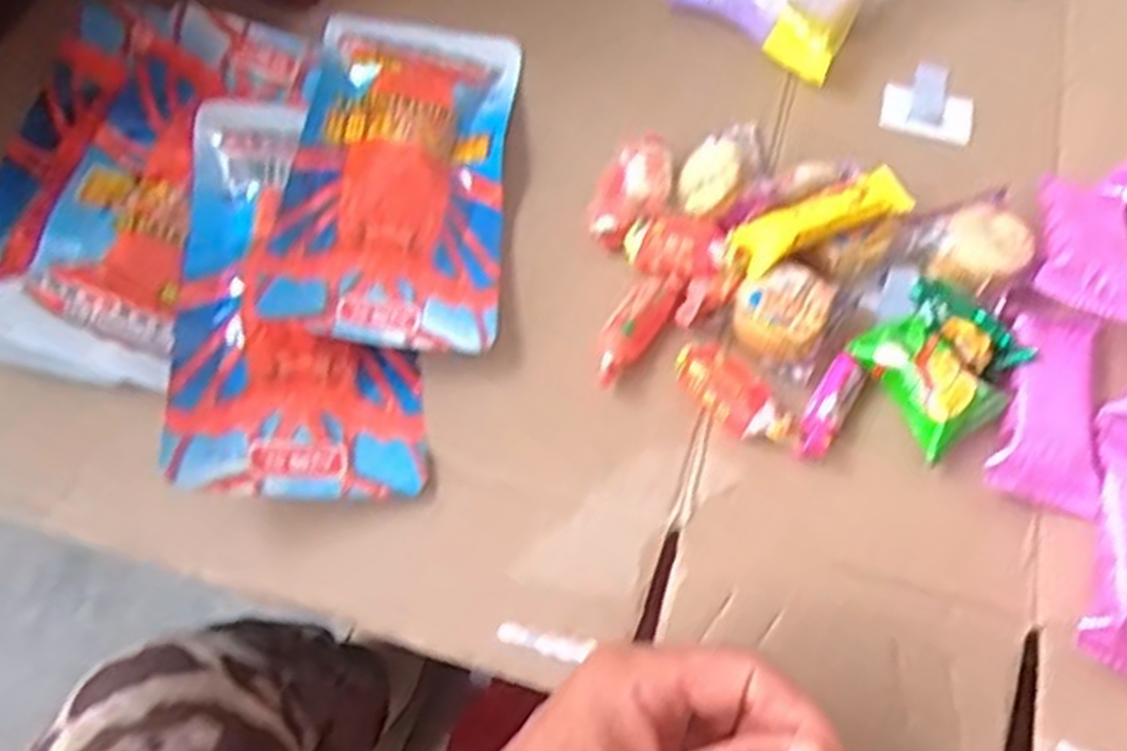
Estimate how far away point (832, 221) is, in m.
0.441
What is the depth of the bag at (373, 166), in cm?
47.8
